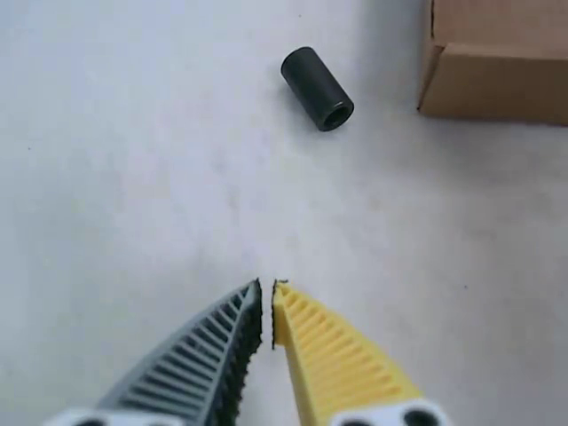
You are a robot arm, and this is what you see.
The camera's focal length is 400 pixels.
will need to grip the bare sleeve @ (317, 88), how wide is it I'd put it at 1.8 cm.
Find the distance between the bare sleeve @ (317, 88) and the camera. It's roughly 17.2 cm from the lens.
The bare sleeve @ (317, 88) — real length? Estimated 3.9 cm.
